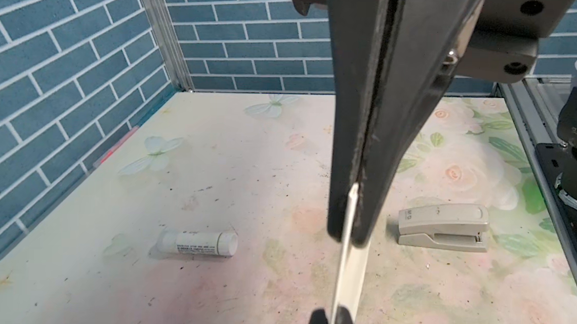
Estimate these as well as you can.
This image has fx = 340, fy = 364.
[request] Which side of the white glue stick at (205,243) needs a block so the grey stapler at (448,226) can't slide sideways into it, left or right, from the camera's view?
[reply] right
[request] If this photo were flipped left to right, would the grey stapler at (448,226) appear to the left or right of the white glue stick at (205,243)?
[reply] left
